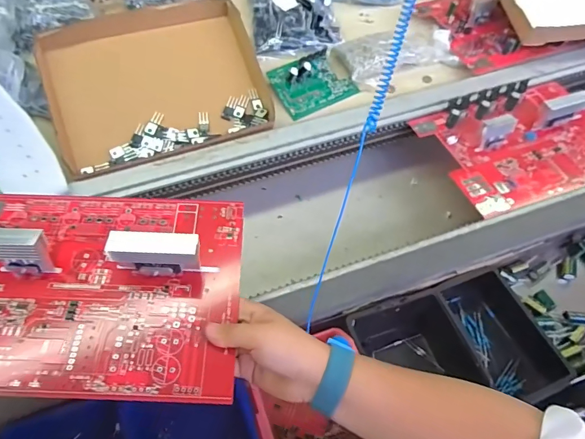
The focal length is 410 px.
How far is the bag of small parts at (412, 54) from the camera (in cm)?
71.2
